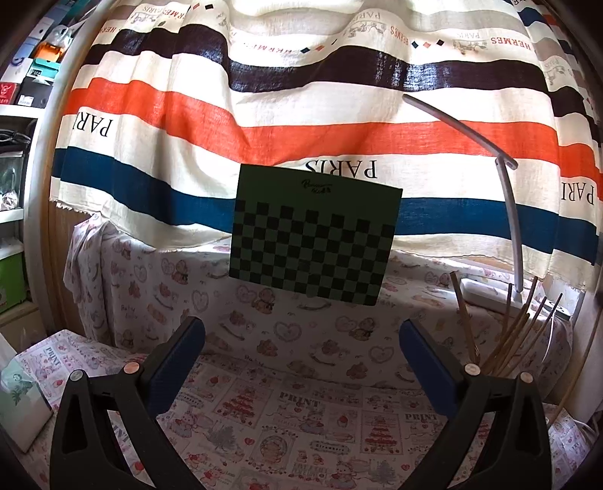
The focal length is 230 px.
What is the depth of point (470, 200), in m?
0.318
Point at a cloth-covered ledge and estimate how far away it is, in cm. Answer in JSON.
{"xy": [264, 301], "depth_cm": 29.0}
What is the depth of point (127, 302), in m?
0.325
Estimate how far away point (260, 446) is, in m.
0.177
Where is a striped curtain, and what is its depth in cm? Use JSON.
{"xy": [301, 112], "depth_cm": 27.3}
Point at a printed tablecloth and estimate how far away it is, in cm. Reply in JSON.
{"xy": [301, 414], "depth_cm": 23.4}
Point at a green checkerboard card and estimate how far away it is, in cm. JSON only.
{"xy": [313, 237], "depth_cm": 23.9}
